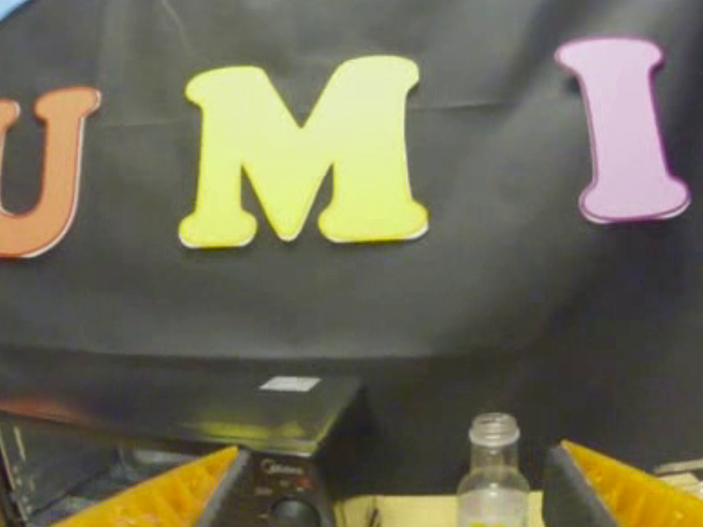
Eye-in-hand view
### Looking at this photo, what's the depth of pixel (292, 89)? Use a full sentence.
Measured from the camera, pixel (292, 89) is 77.5 centimeters away.

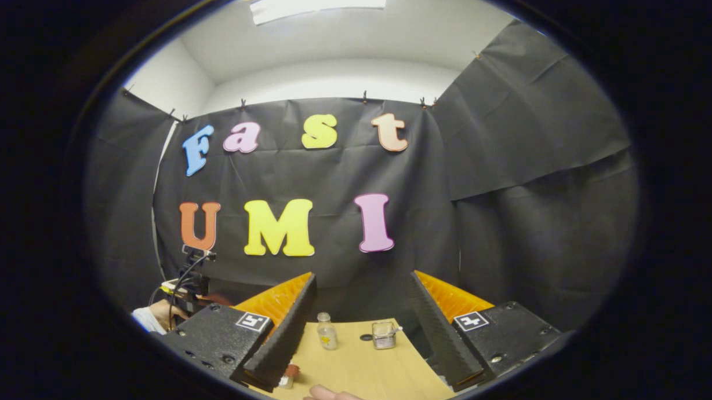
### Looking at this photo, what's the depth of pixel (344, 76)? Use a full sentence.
Measured from the camera, pixel (344, 76) is 113.0 centimeters away.

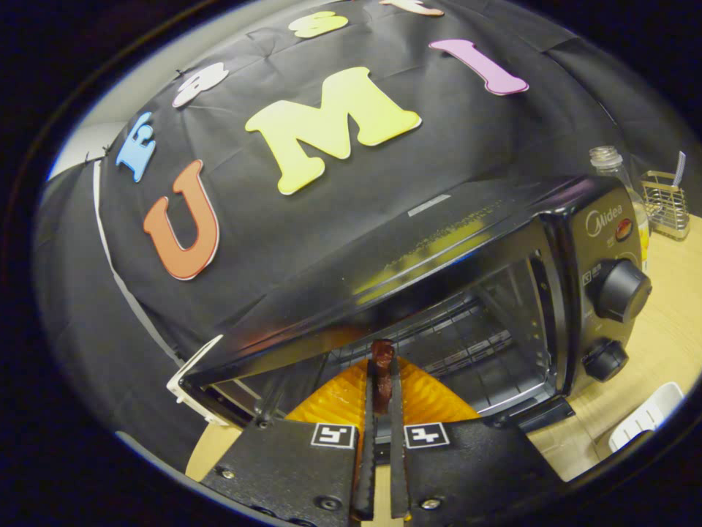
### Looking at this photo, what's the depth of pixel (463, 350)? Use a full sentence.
Measured from the camera, pixel (463, 350) is 23.4 centimeters away.

